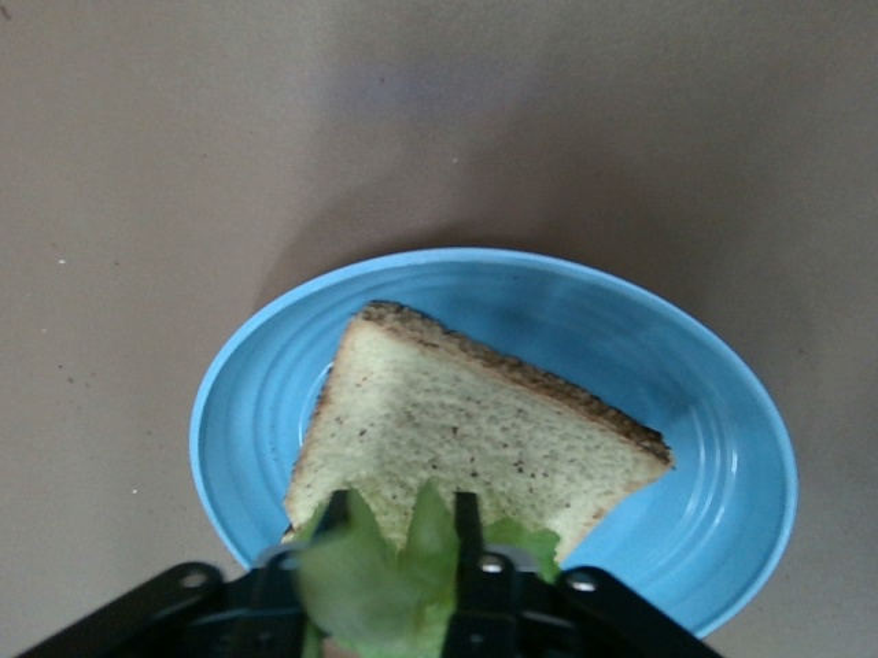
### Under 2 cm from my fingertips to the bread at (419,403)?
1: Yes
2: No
2: No

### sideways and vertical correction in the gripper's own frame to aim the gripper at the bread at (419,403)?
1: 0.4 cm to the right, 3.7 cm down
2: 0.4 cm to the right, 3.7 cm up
2: 0.4 cm to the right, 3.7 cm up

